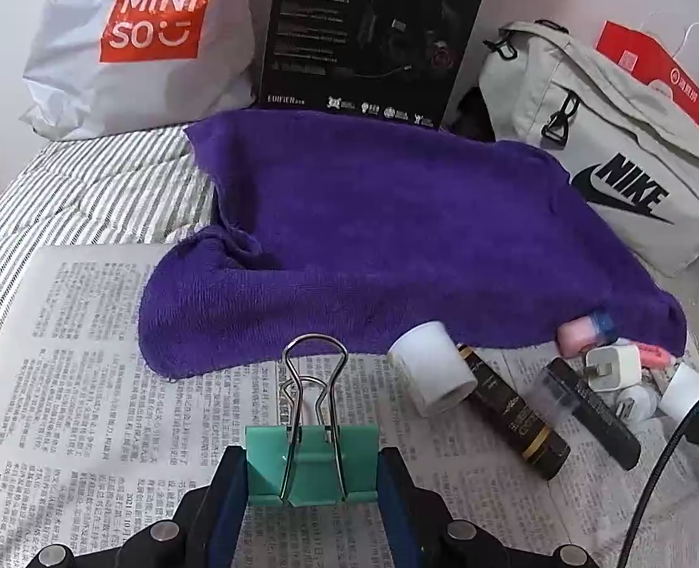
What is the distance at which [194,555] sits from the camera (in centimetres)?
5.8

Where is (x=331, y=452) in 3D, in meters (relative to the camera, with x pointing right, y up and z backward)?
(-0.005, -0.053, -0.114)

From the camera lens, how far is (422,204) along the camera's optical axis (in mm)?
287

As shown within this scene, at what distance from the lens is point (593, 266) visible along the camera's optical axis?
0.30 meters

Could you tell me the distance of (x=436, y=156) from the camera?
33.7 centimetres

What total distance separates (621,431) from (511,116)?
13.98 inches

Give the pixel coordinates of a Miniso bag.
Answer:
(142, 28)

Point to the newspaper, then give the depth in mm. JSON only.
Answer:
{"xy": [78, 375], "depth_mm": 133}

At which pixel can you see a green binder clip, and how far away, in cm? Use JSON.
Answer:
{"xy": [310, 466], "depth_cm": 11.0}

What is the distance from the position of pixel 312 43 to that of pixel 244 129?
155 mm

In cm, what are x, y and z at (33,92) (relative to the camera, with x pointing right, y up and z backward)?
(-30.1, 21.6, -25.6)

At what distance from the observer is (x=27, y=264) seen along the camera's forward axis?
0.578 feet

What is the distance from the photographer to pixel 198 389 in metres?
0.14

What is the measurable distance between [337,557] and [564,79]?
46.1 cm

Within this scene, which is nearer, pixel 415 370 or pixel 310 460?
pixel 310 460

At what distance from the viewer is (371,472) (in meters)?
0.11

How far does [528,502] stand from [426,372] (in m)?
0.08

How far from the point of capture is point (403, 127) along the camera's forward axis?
0.32 metres

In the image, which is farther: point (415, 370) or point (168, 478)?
point (415, 370)

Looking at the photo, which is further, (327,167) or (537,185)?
(537,185)
